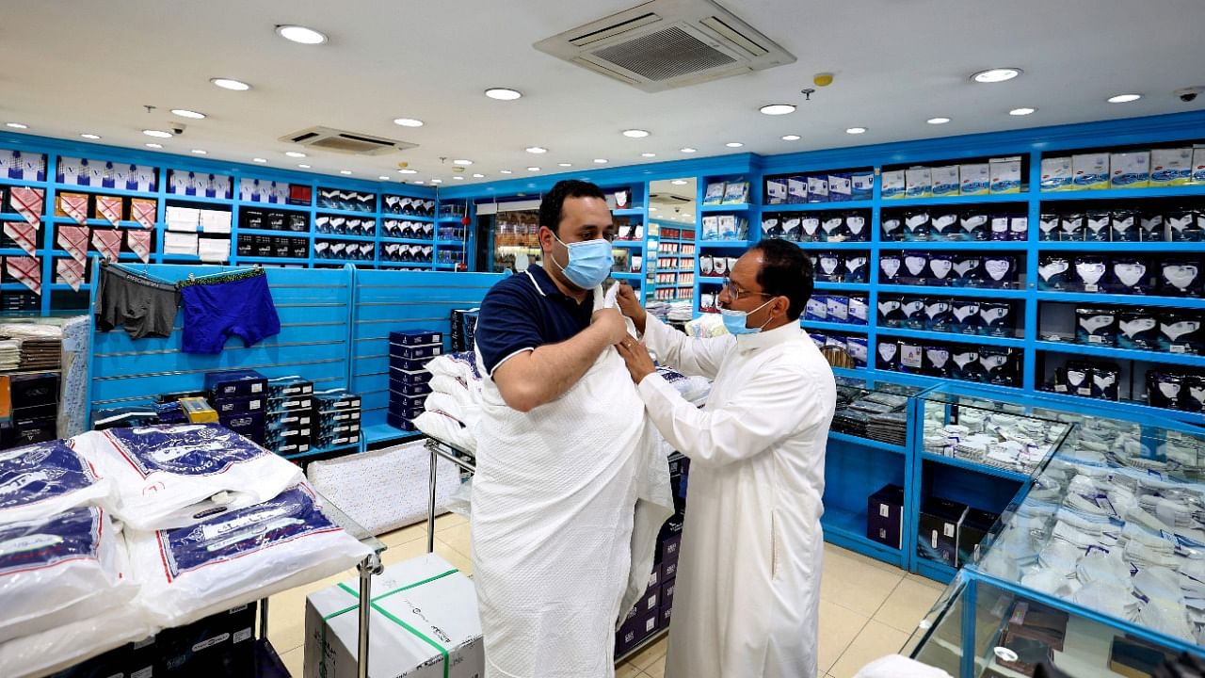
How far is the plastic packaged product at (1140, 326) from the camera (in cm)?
423.4
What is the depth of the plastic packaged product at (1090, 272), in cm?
438.7
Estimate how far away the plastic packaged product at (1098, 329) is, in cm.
440.4
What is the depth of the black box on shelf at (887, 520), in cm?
388.9
